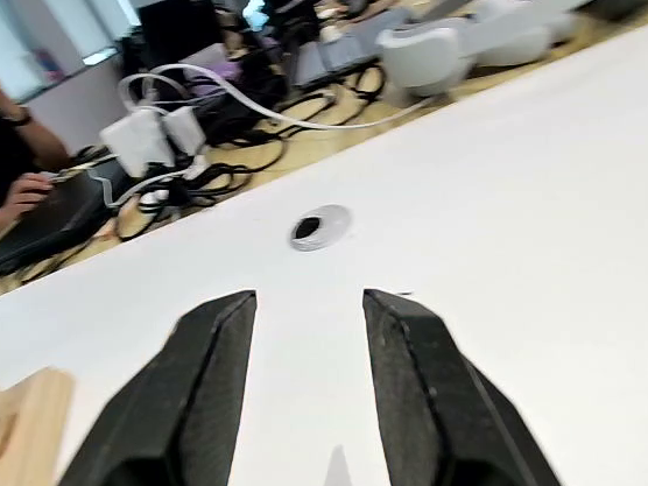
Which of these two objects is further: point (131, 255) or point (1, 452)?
point (131, 255)

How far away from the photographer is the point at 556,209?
0.22 metres

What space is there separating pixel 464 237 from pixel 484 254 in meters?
0.02

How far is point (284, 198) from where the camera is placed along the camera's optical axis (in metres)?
0.36

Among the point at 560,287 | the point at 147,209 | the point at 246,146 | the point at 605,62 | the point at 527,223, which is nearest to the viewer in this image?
the point at 560,287

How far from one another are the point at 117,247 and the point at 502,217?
41.8 centimetres

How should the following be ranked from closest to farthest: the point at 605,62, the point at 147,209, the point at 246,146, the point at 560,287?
the point at 560,287
the point at 605,62
the point at 147,209
the point at 246,146

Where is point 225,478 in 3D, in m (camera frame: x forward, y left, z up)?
(0.068, 0.020, -0.048)

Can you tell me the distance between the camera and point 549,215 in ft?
0.72

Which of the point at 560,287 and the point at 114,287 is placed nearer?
the point at 560,287

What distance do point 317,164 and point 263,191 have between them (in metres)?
0.07

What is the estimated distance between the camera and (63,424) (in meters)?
0.23

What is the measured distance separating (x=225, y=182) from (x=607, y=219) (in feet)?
1.23

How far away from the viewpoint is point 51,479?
191 millimetres

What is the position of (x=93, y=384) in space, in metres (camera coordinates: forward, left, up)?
(0.254, 0.175, -0.107)

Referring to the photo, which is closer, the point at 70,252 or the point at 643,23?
the point at 643,23

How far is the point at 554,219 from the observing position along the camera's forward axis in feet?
0.71

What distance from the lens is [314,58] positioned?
0.73 metres

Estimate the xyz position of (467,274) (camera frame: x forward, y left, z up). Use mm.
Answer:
(207, -83, -19)

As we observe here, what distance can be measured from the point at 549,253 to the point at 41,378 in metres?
0.35

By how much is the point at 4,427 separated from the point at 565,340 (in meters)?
0.34

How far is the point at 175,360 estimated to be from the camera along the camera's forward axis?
6.1 cm

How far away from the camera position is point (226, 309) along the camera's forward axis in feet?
0.25
